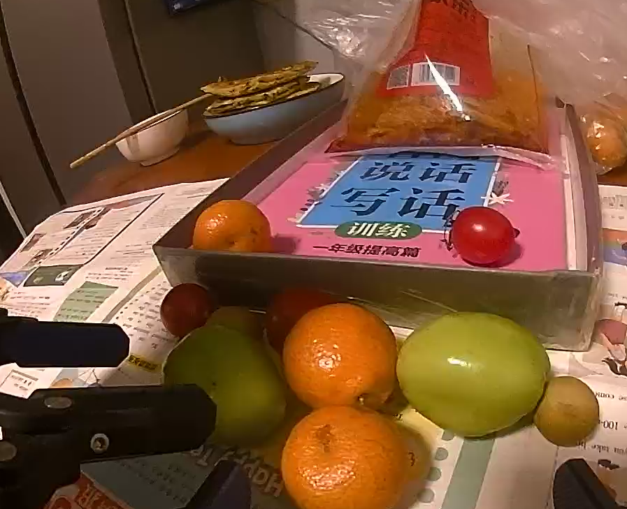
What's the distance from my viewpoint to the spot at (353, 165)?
~13.4 inches
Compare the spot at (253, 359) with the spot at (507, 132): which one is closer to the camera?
the spot at (253, 359)
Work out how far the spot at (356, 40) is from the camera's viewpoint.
~19.2 inches
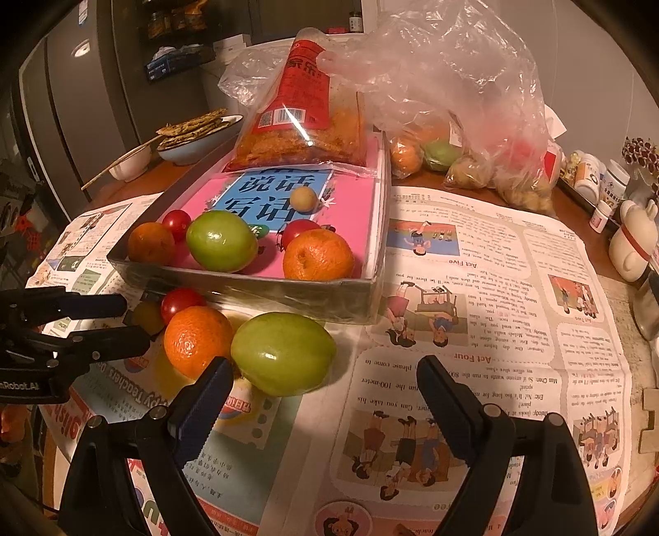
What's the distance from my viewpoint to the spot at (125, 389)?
~4.9 inches
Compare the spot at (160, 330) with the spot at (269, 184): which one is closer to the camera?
the spot at (160, 330)
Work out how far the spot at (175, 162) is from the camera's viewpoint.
~14.4 inches
